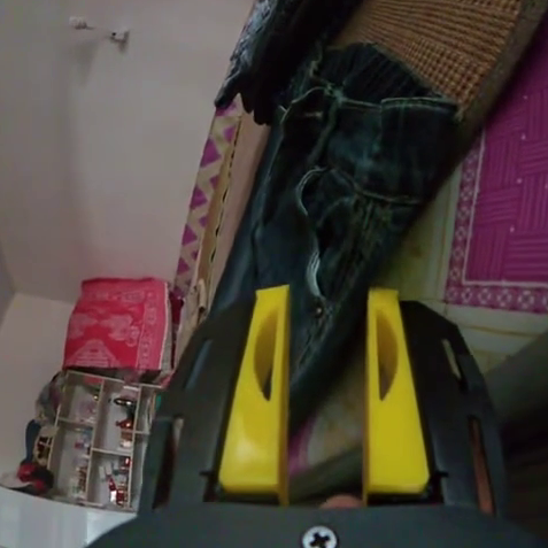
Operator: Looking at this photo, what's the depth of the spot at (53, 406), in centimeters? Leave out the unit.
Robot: 302.6
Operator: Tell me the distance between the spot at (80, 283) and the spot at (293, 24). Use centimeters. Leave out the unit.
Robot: 407.7
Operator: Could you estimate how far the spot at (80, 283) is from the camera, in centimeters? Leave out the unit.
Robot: 370.0
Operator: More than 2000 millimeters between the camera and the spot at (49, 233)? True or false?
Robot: True
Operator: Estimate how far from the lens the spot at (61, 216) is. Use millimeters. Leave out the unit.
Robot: 2973
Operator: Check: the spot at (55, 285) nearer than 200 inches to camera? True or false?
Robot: True
